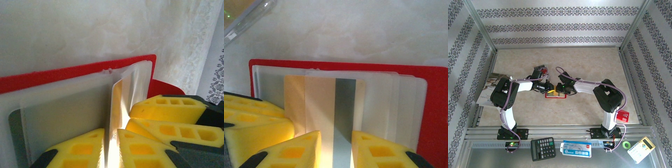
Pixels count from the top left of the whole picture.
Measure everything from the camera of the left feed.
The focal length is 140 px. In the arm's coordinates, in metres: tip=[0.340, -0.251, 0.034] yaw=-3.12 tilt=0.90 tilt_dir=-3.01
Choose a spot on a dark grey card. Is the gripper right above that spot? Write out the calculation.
Dark grey card: at (14, 136)
Where the gripper would land: (106, 133)
Gap right in the picture: about -0.049 m
Gap up in the picture: about 0.027 m (as if seen from straight overhead; perspective puts the point's pixel below the landing spot)
Picture right, in the arm's axes = (cos(yaw), sin(yaw)) = (cos(-3.12), sin(-3.12)) = (-1.000, -0.022)
Picture up, in the arm's axes = (-sin(yaw), cos(yaw)) = (0.022, -1.000)
Move = gap right * picture right + gap up * picture up = -0.049 * (-1.000, -0.022) + 0.027 * (0.022, -1.000) = (0.050, -0.026) m
Goal = tip + move = (0.340, -0.251) + (0.050, -0.026) = (0.390, -0.277) m
Length of the move = sqrt(0.050^2 + (-0.026)^2) = 0.056 m
Lined up (within 0.02 m)? 0.056 >= 0.02, so no
